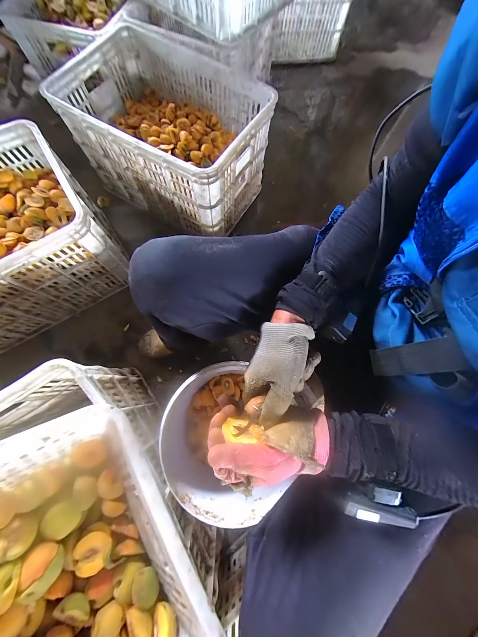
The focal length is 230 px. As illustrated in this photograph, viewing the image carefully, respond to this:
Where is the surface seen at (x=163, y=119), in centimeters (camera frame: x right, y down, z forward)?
(-23.1, -61.0, 69.0)

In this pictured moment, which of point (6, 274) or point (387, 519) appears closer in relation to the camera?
point (387, 519)

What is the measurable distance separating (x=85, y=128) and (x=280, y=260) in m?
0.654

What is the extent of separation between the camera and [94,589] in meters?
0.343

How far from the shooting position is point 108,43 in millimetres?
590

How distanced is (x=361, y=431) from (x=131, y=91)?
1.065 m

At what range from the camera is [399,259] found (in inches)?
11.07

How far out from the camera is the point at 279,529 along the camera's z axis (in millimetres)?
295

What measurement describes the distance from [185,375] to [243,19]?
0.955 m

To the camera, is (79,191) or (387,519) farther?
(79,191)

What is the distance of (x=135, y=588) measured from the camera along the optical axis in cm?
34.5

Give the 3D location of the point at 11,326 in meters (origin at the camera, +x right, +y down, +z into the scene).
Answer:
(-0.628, 0.022, 0.621)

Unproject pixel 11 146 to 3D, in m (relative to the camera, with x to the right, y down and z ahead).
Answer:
(-0.554, -0.418, 0.548)

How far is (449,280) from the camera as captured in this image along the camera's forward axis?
0.206 metres

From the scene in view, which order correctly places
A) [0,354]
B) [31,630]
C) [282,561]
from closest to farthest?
[282,561] → [31,630] → [0,354]

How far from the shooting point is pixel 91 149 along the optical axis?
2.133ft

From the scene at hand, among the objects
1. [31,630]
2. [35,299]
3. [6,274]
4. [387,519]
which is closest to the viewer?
[387,519]

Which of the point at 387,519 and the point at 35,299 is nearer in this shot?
the point at 387,519

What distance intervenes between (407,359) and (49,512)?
0.538 meters

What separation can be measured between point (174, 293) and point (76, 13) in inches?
39.11

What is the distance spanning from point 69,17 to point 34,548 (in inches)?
48.23

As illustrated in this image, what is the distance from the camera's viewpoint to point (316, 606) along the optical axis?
23.4cm

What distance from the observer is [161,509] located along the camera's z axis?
28.1cm
